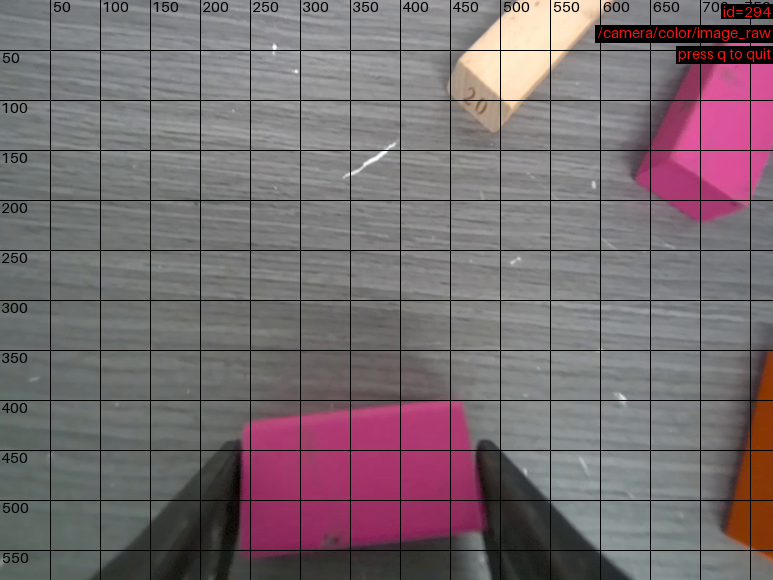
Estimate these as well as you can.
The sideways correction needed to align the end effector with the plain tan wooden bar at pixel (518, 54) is 5.4 cm to the right.
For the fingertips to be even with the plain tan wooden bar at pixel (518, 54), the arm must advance 6.4 cm.
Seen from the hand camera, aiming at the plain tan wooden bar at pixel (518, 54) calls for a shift up.
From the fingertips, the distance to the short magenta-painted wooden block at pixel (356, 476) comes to 1.9 cm.
